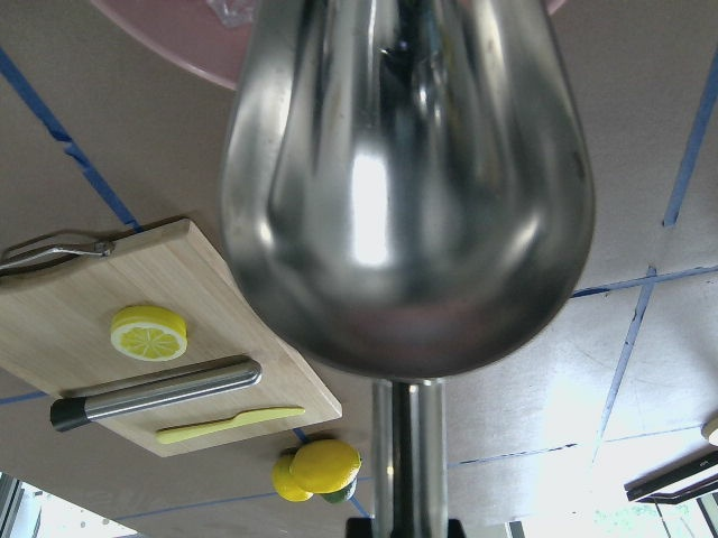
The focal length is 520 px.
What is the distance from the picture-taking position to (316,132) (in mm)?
103

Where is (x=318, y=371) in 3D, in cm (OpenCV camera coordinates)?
(-4.5, 11.0, 54.5)

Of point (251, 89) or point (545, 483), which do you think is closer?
point (251, 89)

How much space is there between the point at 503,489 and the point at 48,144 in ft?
2.870

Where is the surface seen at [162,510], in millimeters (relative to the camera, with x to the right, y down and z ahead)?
(-323, 397, 843)

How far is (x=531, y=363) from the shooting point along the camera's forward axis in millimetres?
573

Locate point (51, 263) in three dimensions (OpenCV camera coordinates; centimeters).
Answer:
(-23.0, -0.3, 38.6)

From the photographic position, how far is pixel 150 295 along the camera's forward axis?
1.328 ft

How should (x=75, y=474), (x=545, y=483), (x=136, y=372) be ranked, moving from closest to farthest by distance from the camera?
(x=136, y=372) → (x=75, y=474) → (x=545, y=483)

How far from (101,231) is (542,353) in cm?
44.2

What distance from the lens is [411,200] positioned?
10.0cm

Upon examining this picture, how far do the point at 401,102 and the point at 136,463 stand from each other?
724 millimetres

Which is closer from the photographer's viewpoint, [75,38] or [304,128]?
[304,128]

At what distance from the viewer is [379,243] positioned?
101mm

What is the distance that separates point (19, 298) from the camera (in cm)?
39.4

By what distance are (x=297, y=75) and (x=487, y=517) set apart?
1117 mm

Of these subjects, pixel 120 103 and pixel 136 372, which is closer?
pixel 120 103

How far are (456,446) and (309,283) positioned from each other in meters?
0.699

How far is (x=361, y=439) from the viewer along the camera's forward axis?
69.5 centimetres

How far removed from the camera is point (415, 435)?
10.7 centimetres

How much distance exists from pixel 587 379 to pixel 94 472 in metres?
0.649

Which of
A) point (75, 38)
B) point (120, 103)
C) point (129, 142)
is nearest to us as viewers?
point (75, 38)

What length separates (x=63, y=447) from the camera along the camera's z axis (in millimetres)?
632
